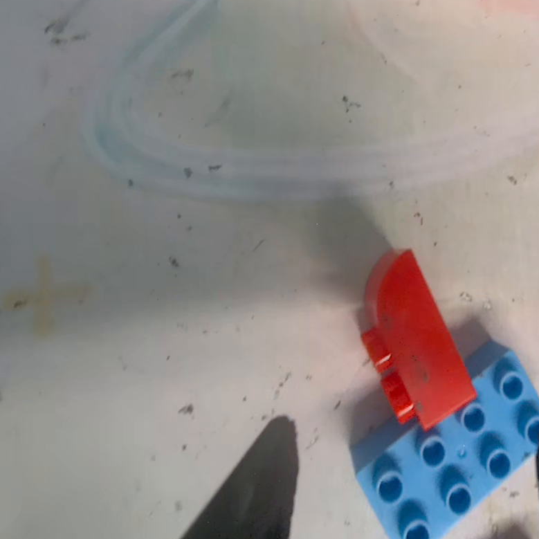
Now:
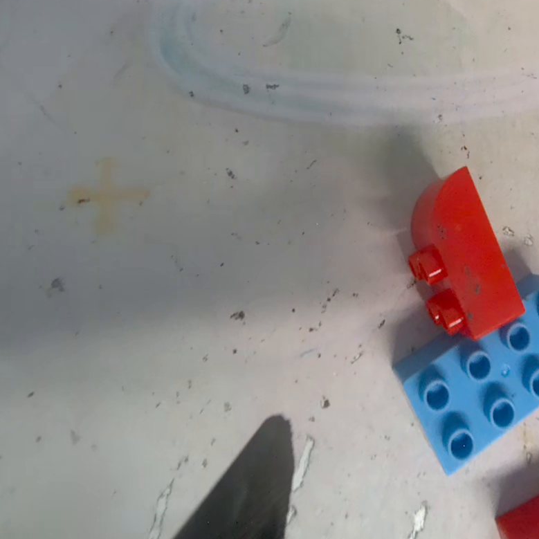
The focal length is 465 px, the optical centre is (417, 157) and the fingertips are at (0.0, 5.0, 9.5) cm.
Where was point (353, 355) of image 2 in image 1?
[309, 440]
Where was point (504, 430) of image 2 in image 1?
[461, 515]
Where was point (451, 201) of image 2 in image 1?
[395, 285]
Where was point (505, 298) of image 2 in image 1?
[454, 383]
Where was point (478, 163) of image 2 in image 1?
[432, 229]
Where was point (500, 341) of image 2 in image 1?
[456, 422]
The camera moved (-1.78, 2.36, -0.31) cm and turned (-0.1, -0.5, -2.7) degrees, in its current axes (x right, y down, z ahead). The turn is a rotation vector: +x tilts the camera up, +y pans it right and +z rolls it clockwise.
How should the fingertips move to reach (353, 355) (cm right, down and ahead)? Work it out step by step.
In image 1: (309, 440)
Lens distortion: small
Without the rotation = (309, 440) rotated by (0.1, 0.5, 2.7) degrees = (300, 433)
Parallax in y = 433 − 355 = 78 px
Pixels from centre = 433 − 157 = 276 px
Depth = (focal length × move down − pixels from centre × move ahead) / parallax = (465 × 2.36 − 276 × (-0.31)) / 78 = (1097.4 − (-85.56)) / 78 = 1182.96 / 78 = 15.2 cm
Right of the camera ≈ -2.1 cm
Down from the camera ≈ 6.1 cm
From the fingertips = (right, down, depth) − fingertips = (-2.1, 6.1, 15.2) − (0.0, 5.0, 9.5) = (-2.1, 1.1, 5.7) cm
If I closed now, would that point be between the fingertips? no
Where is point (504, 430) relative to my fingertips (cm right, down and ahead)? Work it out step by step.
In image 1: (461, 515)
Lens distortion: small
Without the rotation = (461, 515) rotated by (0.1, 0.5, 2.7) degrees = (448, 516)
Parallax in y = 516 − 430 = 86 px
Pixels from centre = 516 − 157 = 359 px
Depth = (focal length × move down − pixels from centre × move ahead) / parallax = (465 × 2.36 − 359 × (-0.31)) / 86 = (1097.4 − (-111.29)) / 86 = 1208.69 / 86 = 14.1 cm
Right of the camera ≈ 2.7 cm
Down from the camera ≈ 7.7 cm
From the fingertips = (right, down, depth) − fingertips = (2.7, 7.7, 14.1) − (0.0, 5.0, 9.5) = (2.7, 2.7, 4.6) cm
If I closed now, would that point be between the fingertips? no
